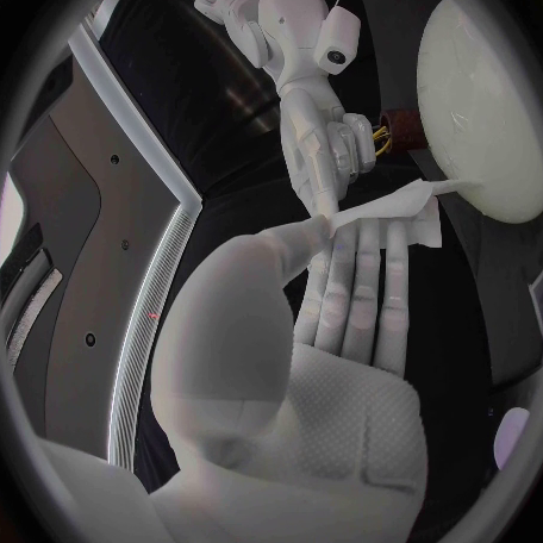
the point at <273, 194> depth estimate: 102 centimetres
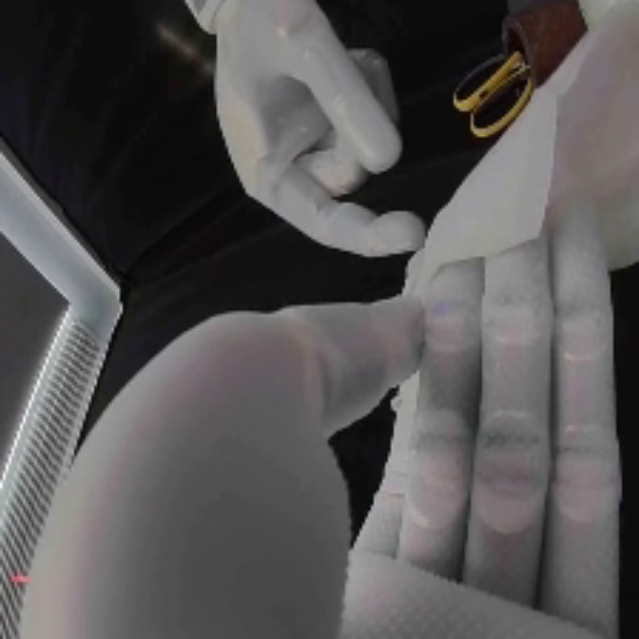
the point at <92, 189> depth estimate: 133 centimetres
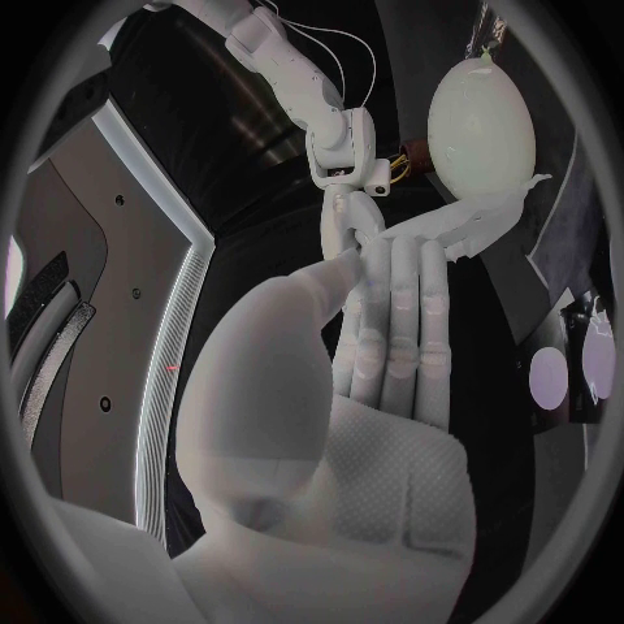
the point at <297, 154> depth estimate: 102 centimetres
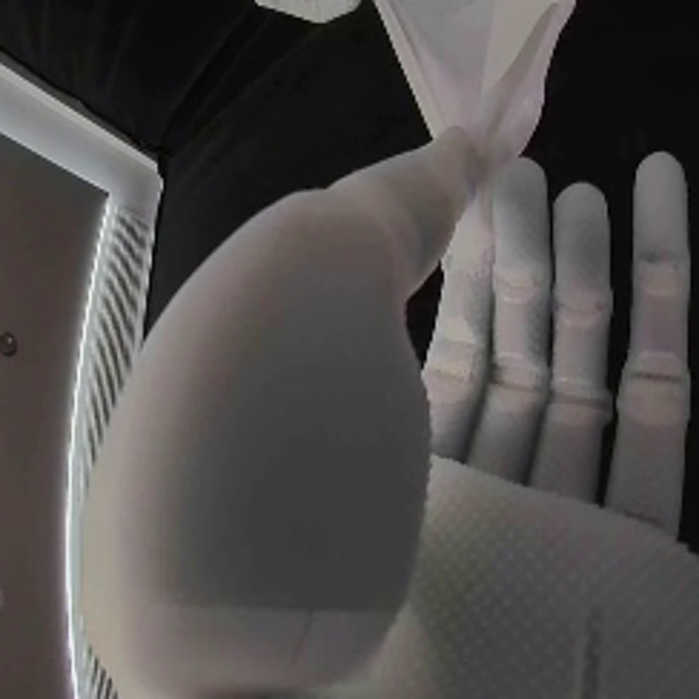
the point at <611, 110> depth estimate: 42 centimetres
